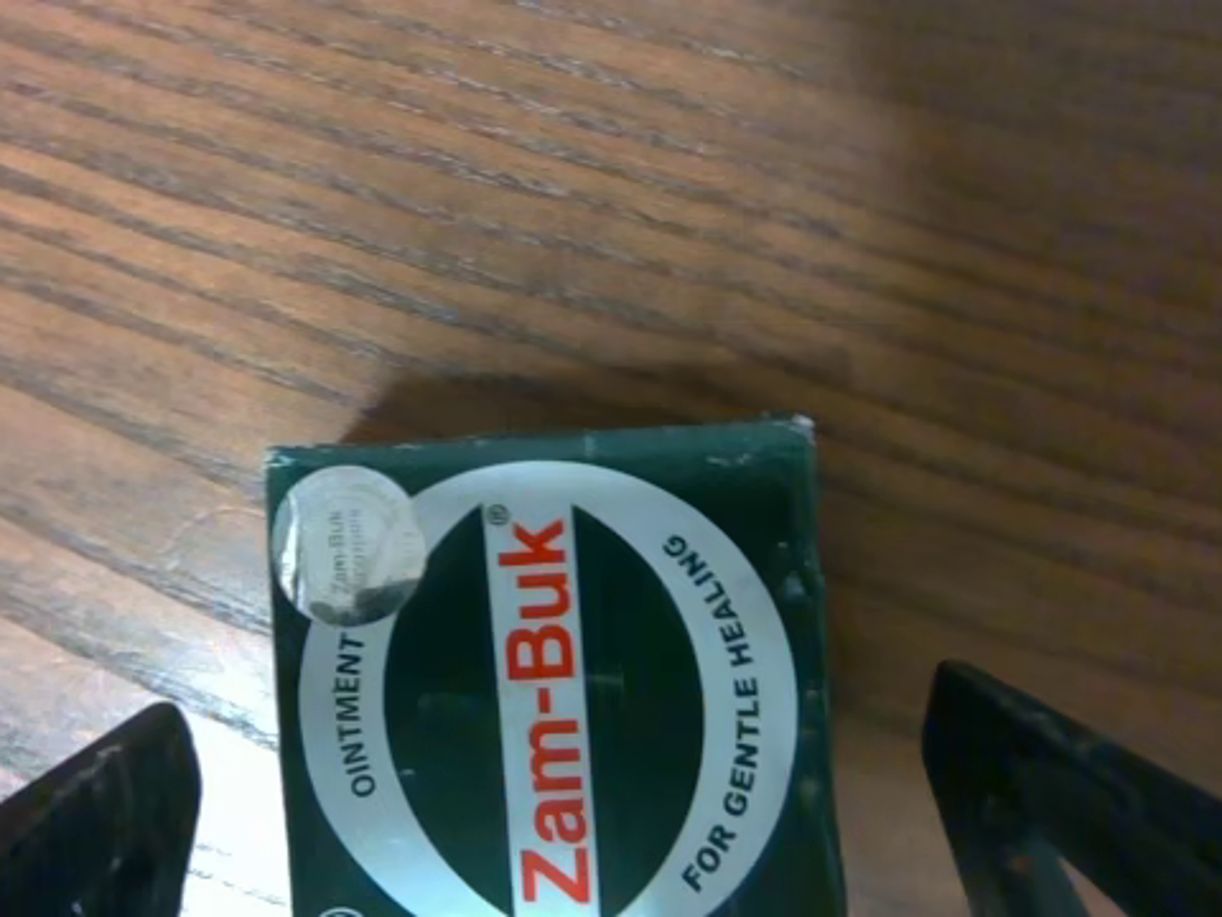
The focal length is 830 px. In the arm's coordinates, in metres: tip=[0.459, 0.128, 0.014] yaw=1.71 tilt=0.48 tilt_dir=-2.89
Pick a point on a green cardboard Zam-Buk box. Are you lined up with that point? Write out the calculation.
Green cardboard Zam-Buk box: pixel (548, 594)
Going straight down, the gripper lands at: (530, 758)
Error right in the picture ≈ 0.003 m
Error up in the picture ≈ 0.020 m
Picture right, in the arm's axes = (cos(yaw), sin(yaw)) = (cos(1.71), sin(1.71)) = (-0.139, 0.990)
Picture up, in the arm's axes = (-sin(yaw), cos(yaw)) = (-0.990, -0.139)
Move = error right · picture right + error up · picture up = 0.003 · (-0.139, 0.990) + 0.020 · (-0.990, -0.139) = (-0.020, 0.000) m
Target = tip + move = (0.459, 0.128) + (-0.020, 0.000) = (0.439, 0.128) m
Distance to move = √((-0.020)² + 0.000²) = 0.02000 m
Lined up (within 0.02 m)? 0.02000 ≥ 0.02, so no
